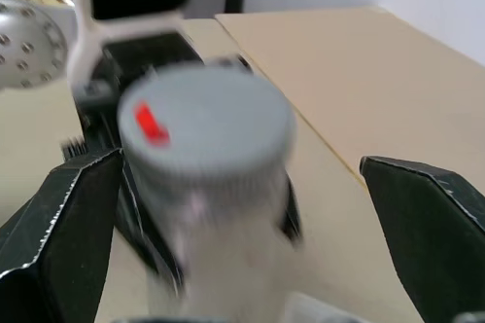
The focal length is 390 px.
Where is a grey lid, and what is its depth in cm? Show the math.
Position in the image: (227, 120)
Endpoints: (119, 126), (293, 116)
Size in pixels = sqrt((293 - 119)**2 + (126 - 116)**2) = 174 px
Physical size ~ 4.6 cm
Depth = focal length * physical size / size in pixels = 390 * 4.6 / 174 = 10.3 cm
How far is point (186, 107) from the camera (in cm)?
10.8
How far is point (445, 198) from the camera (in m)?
0.071
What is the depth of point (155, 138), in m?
0.097
